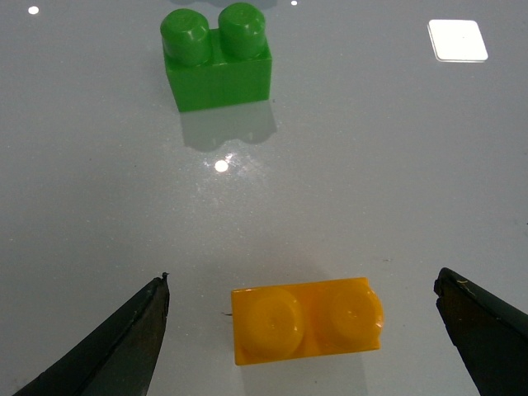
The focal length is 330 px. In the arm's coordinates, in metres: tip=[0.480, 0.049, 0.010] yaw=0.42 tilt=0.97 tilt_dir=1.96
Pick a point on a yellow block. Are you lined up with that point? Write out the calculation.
Yellow block: at (307, 320)
Going straight down, the gripper lands at: (281, 290)
Error right in the picture: about 0.012 m
Error up in the picture: about -0.011 m
Picture right, in the arm's axes = (cos(yaw), sin(yaw)) = (cos(0.42), sin(0.42)) = (0.913, 0.408)
Picture up, in the arm's axes = (-sin(yaw), cos(yaw)) = (-0.408, 0.913)
Move = error right * picture right + error up * picture up = 0.012 * (0.913, 0.408) + (-0.011) * (-0.408, 0.913) = (0.015, -0.005) m
New position = tip + move = (0.480, 0.049) + (0.015, -0.005) = (0.495, 0.044) m
Distance to move = sqrt(0.015^2 + (-0.005)^2) = 0.016 m
Lined up (within 0.02 m)? 0.016 < 0.02, so yes
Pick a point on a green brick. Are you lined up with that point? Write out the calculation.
Green brick: at (217, 58)
Going straight down, the gripper lands at: (281, 290)
Error right in the picture: about -0.036 m
Error up in the picture: about 0.134 m
Picture right, in the arm's axes = (cos(yaw), sin(yaw)) = (cos(0.42), sin(0.42)) = (0.913, 0.408)
Picture up, in the arm's axes = (-sin(yaw), cos(yaw)) = (-0.408, 0.913)
Move = error right * picture right + error up * picture up = -0.036 * (0.913, 0.408) + 0.134 * (-0.408, 0.913) = (-0.088, 0.108) m
New position = tip + move = (0.480, 0.049) + (-0.088, 0.108) = (0.392, 0.157) m
Distance to move = sqrt((-0.088)^2 + 0.108^2) = 0.139 m
Lined up (within 0.02 m)? 0.139 >= 0.02, so no
